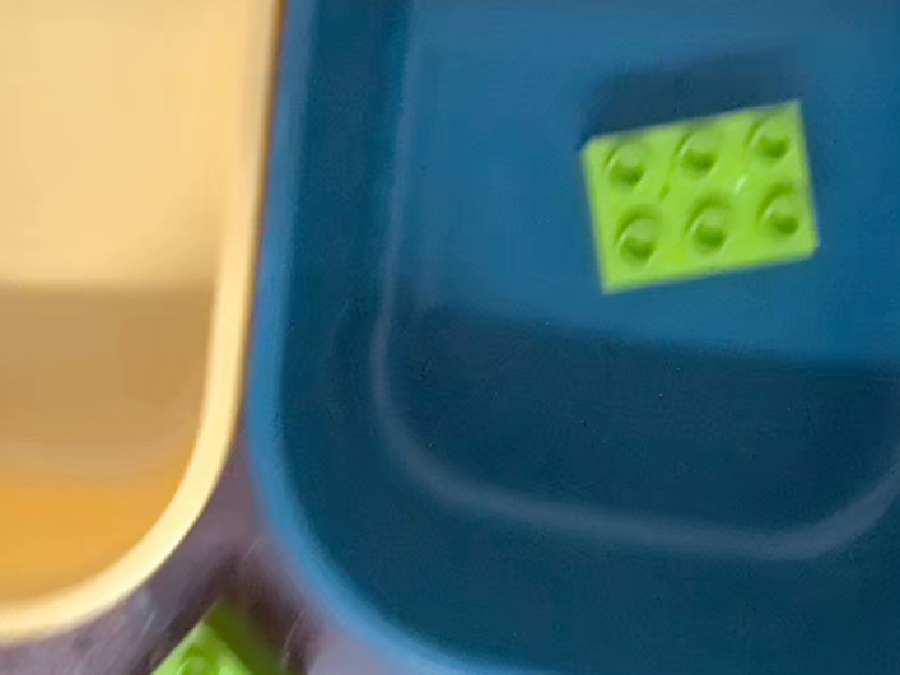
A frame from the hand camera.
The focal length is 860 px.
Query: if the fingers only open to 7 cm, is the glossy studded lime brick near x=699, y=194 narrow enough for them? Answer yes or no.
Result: yes
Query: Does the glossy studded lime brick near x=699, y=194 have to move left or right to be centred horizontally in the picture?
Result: left
